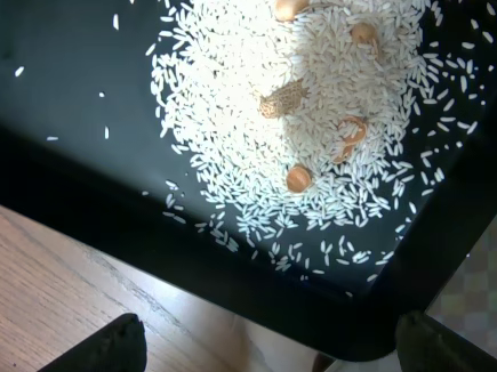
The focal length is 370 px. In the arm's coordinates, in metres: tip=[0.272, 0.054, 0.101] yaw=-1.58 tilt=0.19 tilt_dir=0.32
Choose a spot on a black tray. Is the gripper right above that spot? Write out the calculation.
Black tray: pixel (67, 185)
Where the gripper would land: (279, 209)
Gap right in the picture ≈ -0.116 m
Gap up in the picture ≈ 0.011 m
Picture right, in the arm's axes = (cos(yaw), sin(yaw)) = (cos(-1.58), sin(-1.58)) = (-0.009, -1.000)
Picture up, in the arm's axes = (-sin(yaw), cos(yaw)) = (1.000, -0.009)
Move = gap right × picture right + gap up × picture up = -0.116 × (-0.009, -1.000) + 0.011 × (1.000, -0.009) = (0.012, 0.116) m
Goal = tip + move = (0.272, 0.054) + (0.012, 0.116) = (0.284, 0.170) m
Length of the move = √(0.012² + 0.116²) = 0.117 m
Lined up (within 0.02 m)? 0.117 ≥ 0.02, so no
